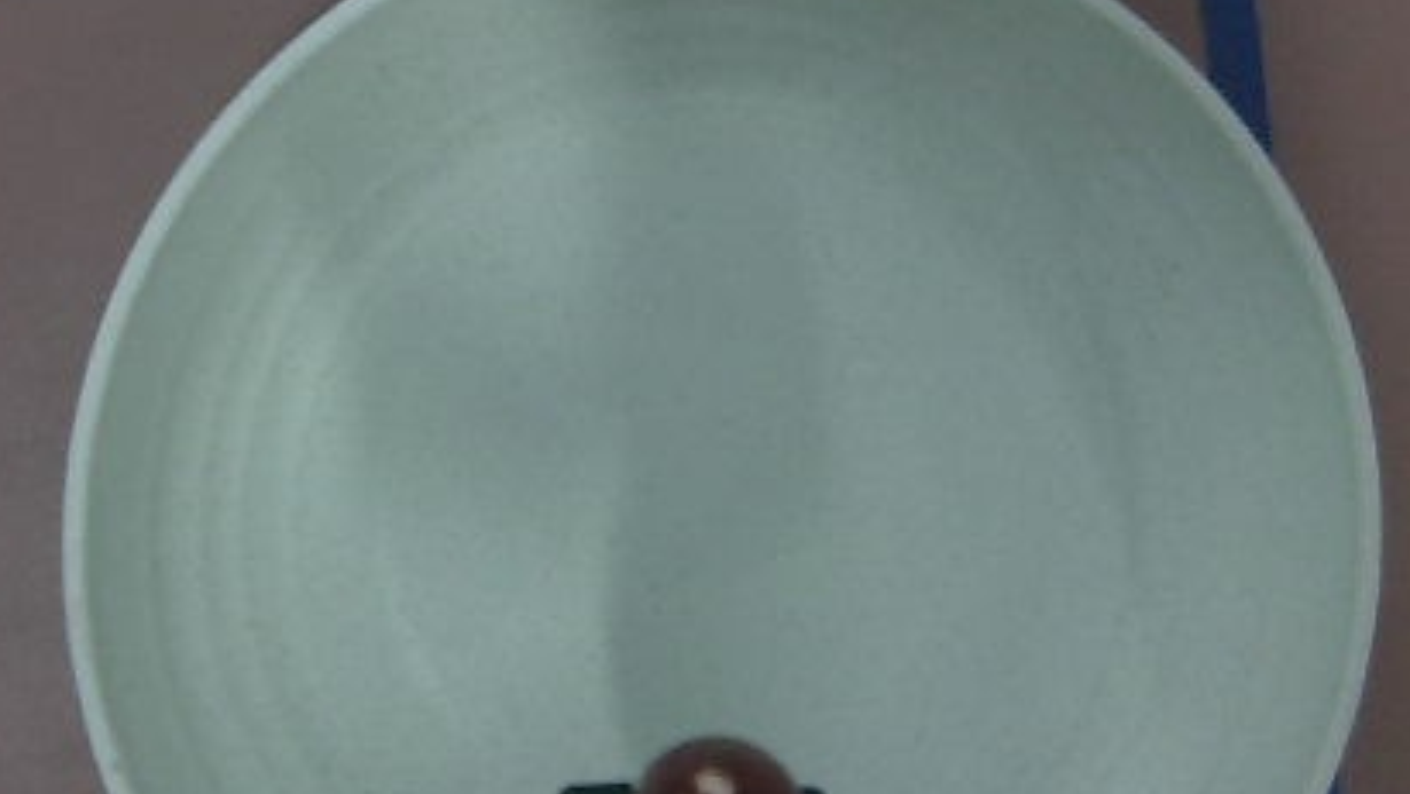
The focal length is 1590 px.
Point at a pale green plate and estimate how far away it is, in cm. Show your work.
Position in the image: (730, 304)
Endpoints: (70, 470), (1373, 470)
Size in the image = 1373 - 70 = 1303 px
Physical size ~ 20.5 cm
Distance = focal length * physical size / size in the image = 1590 * 20.5 / 1303 = 25.0 cm
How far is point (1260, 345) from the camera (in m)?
0.26
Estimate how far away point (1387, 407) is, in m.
0.29
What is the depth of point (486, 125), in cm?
27.0
